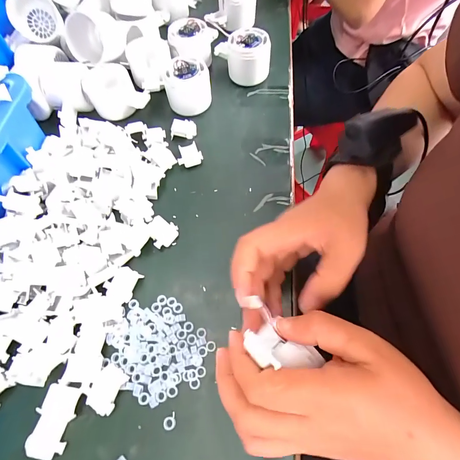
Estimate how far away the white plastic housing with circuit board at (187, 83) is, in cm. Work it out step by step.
Edges: (187, 57), (187, 116)
Physical size ≈ 7.8 cm
Size in the image = 116 − 57 = 59 px
Focal length ≈ 290 px
Distance = focal length × physical size / size in the image = 290 × 7.8 / 59 = 38.3 cm
